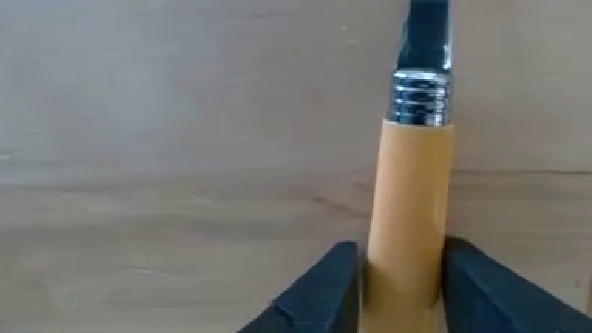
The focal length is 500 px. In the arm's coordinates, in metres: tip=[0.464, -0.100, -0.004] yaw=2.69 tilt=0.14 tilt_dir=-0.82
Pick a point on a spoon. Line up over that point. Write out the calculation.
Spoon: at (413, 174)
Where the gripper would land: (406, 260)
Gap right in the picture ≈ 0.001 m
Gap up in the picture ≈ 0.023 m
Picture right, in the arm's axes = (cos(yaw), sin(yaw)) = (cos(2.69), sin(2.69)) = (-0.900, 0.436)
Picture up, in the arm's axes = (-sin(yaw), cos(yaw)) = (-0.436, -0.900)
Move = gap right × picture right + gap up × picture up = 0.001 × (-0.900, 0.436) + 0.023 × (-0.436, -0.900) = (-0.011, -0.020) m
Target = tip + move = (0.464, -0.100) + (-0.011, -0.020) = (0.453, -0.120) m
Distance to move = √((-0.011)² + (-0.020)²) = 0.023 m
Lined up already (within 0.02 m)? 0.023 ≥ 0.02, so no
